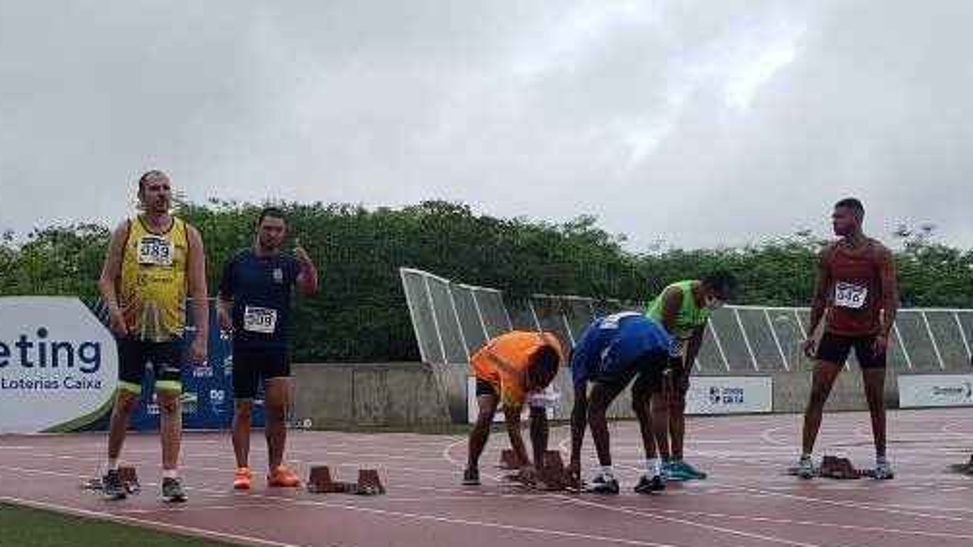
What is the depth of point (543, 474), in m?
9.24
